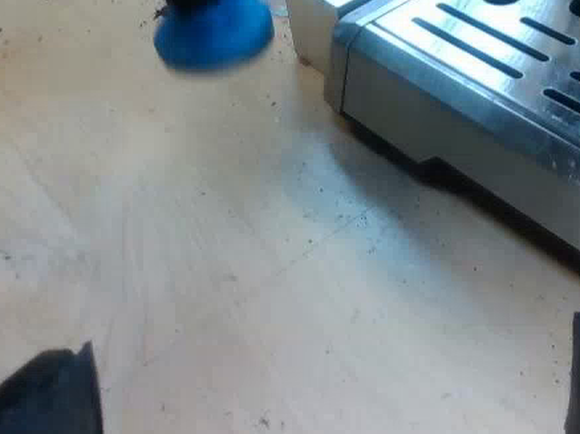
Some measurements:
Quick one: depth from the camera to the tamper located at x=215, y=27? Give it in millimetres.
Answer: 316
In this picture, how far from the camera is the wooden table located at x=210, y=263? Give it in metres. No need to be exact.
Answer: 0.36
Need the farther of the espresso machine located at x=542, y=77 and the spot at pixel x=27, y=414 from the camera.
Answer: espresso machine located at x=542, y=77
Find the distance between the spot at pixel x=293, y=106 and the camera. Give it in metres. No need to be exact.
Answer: 0.43
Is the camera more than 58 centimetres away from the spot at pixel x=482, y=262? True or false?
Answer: false
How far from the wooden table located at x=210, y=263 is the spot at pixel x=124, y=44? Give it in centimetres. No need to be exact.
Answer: 20
